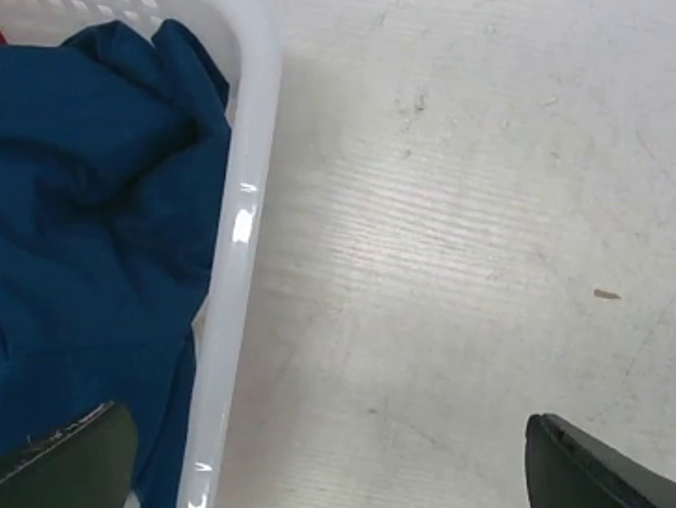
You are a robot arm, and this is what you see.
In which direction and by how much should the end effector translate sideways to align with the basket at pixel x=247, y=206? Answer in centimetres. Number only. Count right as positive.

-3.2

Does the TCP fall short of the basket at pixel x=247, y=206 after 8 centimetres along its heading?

yes

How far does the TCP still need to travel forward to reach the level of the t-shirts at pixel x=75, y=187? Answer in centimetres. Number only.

13.1

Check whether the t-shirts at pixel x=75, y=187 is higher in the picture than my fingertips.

yes

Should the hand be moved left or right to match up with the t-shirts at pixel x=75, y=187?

left

